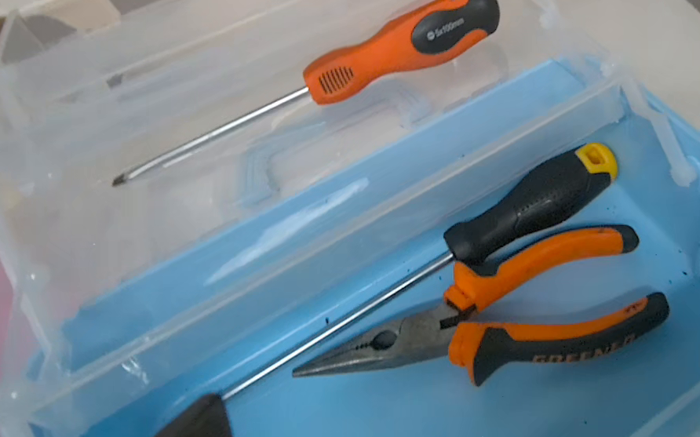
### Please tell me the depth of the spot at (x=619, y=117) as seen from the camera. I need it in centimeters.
22.1 centimeters from the camera.

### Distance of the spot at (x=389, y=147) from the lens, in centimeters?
The camera is 23.5 centimeters from the spot at (x=389, y=147).

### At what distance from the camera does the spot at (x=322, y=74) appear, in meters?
0.255 meters from the camera.

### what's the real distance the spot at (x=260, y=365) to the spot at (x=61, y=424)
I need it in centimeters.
Best guess: 8.3 centimeters.

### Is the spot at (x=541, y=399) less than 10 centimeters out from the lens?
no

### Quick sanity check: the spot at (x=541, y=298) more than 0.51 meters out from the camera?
no

